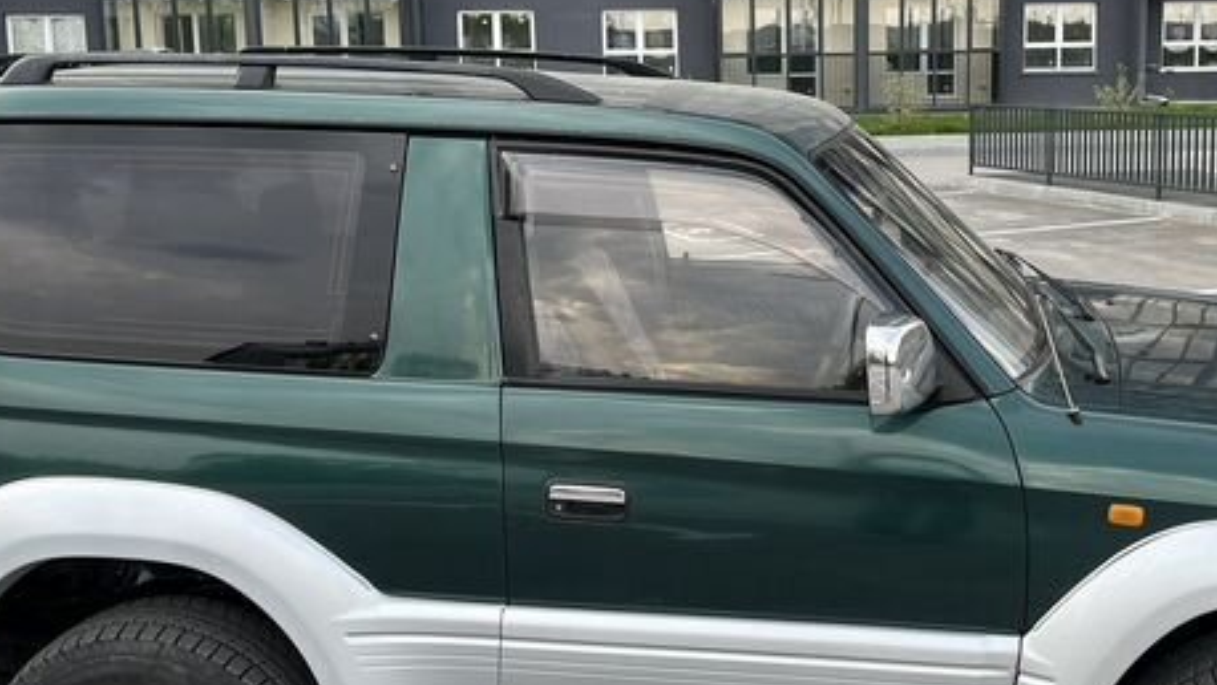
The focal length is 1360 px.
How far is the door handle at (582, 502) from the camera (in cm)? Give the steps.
Edges: (545, 498), (628, 502)
Real span: about 16.8 cm
Span in pixels = sqrt((628 - 545)^2 + (502 - 498)^2) = 83 px
Depth = focal length * real span / span in pixels = 1360 * 16.8 / 83 = 275.3 cm
